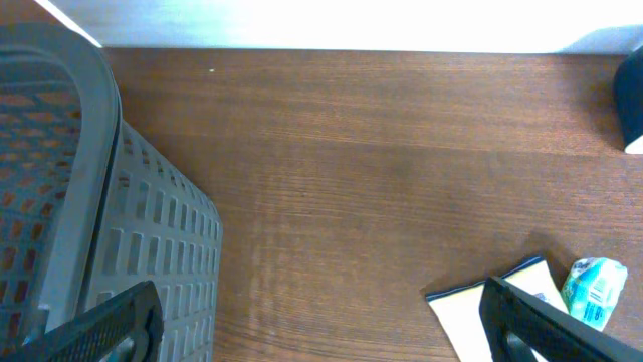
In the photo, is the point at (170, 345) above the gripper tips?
No.
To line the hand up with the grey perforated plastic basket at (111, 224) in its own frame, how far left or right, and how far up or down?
Go 125 mm to the left and 35 mm down.
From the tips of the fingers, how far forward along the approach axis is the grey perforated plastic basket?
Something like 89 mm.
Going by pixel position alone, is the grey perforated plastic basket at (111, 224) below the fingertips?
No.
